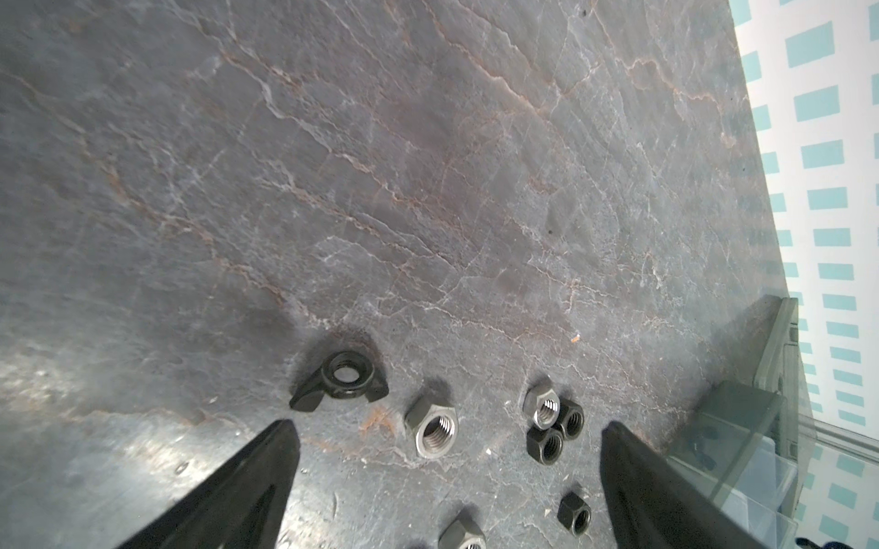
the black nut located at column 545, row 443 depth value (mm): 186
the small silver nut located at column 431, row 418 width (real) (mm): 23
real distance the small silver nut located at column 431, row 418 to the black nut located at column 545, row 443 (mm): 86
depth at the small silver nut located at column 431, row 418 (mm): 143
